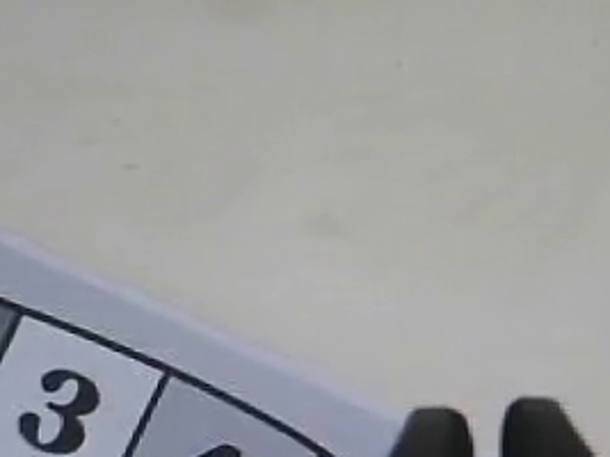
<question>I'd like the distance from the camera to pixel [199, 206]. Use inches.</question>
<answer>Maybe 13.5 inches.</answer>
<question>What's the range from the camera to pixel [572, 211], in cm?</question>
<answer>Somewhere near 33.5 centimetres.</answer>
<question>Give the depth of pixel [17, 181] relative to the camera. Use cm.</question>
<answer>The camera is 34.9 centimetres from pixel [17, 181].</answer>
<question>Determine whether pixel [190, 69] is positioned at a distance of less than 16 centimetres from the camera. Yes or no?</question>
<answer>No</answer>
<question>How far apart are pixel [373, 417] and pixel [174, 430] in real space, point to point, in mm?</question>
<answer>I'd say 57 millimetres.</answer>
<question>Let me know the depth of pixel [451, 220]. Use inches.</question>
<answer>About 13.3 inches from the camera.</answer>
